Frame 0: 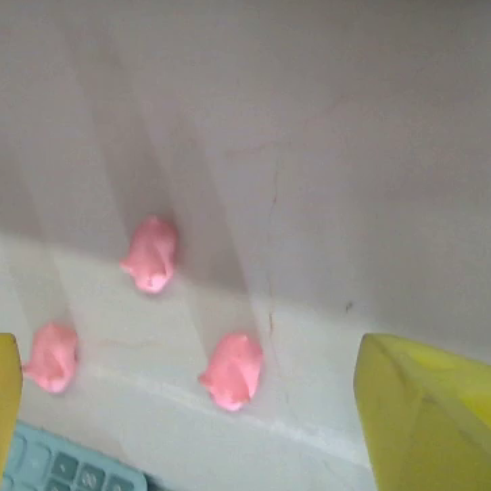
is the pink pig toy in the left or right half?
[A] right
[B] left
B
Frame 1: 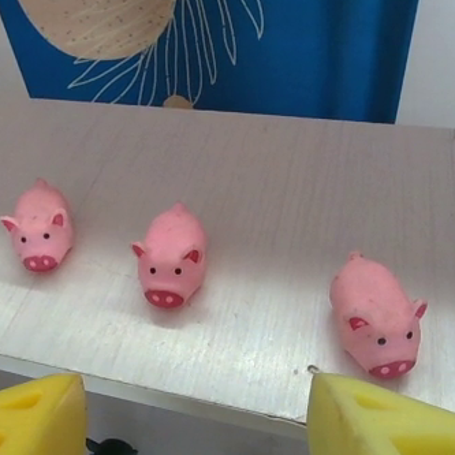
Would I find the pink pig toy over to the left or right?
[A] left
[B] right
B
